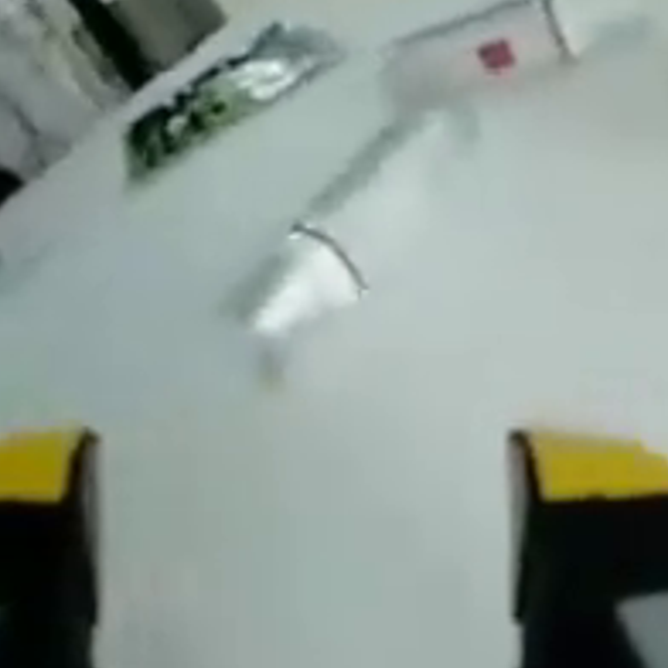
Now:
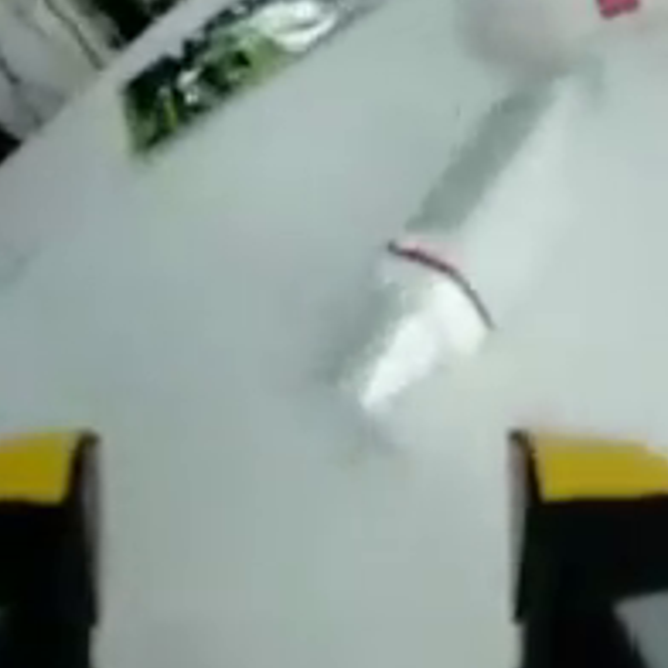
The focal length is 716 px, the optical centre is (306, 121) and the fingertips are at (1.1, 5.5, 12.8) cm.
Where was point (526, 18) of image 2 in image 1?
[426, 73]
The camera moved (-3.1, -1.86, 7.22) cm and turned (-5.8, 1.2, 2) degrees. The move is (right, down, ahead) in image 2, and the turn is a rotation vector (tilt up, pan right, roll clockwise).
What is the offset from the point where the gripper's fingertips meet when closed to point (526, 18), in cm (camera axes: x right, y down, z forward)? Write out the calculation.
In image 1: (426, 73)
Lens distortion: small
Corrected for the turn = (426, 73) rotated by (5.8, -1.2, -2) degrees = (409, -4)
Disparity in x = 409 - 526 = -117 px
Pixels from centre = 409 - 306 = 103 px
Depth = (focal length * move right - pixels from centre * move ahead) / disparity = (716 * (-3.1) - 103 * 7.22) / (-117) = (-2219.6 - 743.66) / (-117) = -2963.26 / (-117) = 25.3 cm
Right of the camera ≈ 8.1 cm
Down from the camera ≈ -3.8 cm
Offset = (right, down, depth) - fingertips = (8.1, -3.8, 25.3) - (1.1, 5.5, 12.8) = (7.0, -9.3, 12.5) cm
If I closed now, would that point be between the fingertips? no
